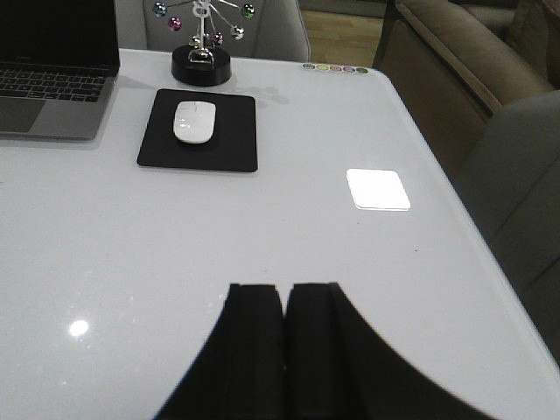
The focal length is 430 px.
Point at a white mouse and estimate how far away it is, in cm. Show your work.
Pixel: (195, 115)
Edges: (174, 118), (214, 125)
Size in the image = √((214 − 174)² + (125 − 118)²) = 41 px
Real size ≈ 5.9 cm
Depth = focal length × real size ÷ size in the image = 430 × 5.9 ÷ 41 = 61.9 cm
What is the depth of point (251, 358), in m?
0.09
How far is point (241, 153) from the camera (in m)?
0.63
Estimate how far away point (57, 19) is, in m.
0.70
